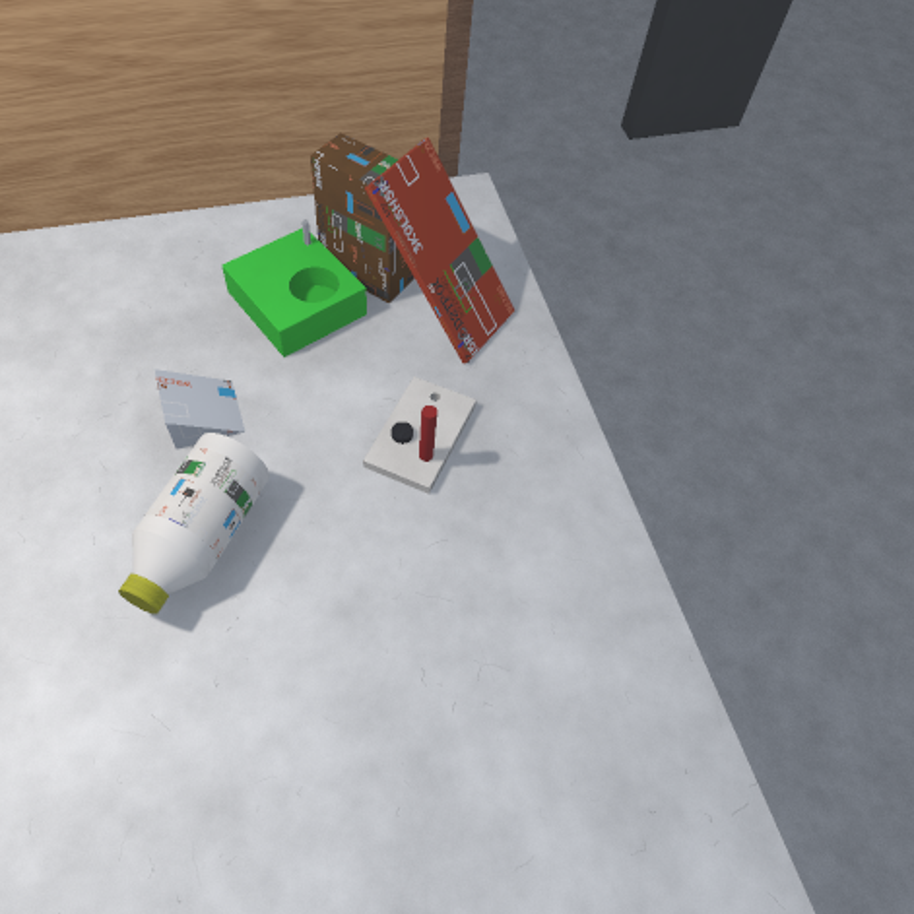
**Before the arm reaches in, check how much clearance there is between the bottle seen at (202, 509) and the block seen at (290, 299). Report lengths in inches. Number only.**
4.9

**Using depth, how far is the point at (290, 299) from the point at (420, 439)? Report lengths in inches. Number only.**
7.3

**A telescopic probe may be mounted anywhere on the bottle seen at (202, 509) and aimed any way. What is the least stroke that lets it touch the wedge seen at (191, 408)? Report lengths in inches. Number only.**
1.0

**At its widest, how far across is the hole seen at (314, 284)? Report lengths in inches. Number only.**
1.8

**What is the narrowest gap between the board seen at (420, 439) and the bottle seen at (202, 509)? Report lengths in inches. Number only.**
3.0

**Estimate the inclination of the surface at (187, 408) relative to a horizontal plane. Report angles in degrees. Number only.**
32

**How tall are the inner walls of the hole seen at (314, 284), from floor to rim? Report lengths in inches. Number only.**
0.9

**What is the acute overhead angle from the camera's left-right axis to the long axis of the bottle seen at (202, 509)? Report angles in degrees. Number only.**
69

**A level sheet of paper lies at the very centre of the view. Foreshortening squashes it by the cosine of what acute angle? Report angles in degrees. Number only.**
34

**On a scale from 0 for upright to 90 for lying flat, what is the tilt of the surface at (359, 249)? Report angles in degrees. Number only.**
0

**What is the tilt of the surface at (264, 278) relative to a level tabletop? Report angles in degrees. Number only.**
0

